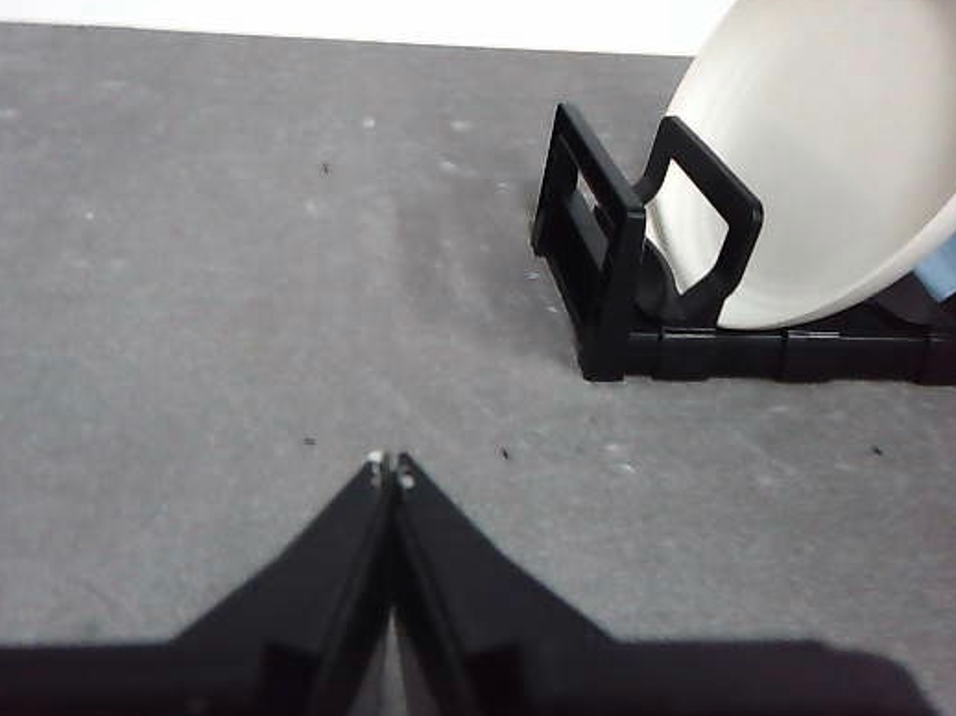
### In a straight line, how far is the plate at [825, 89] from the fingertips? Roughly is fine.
0.34m

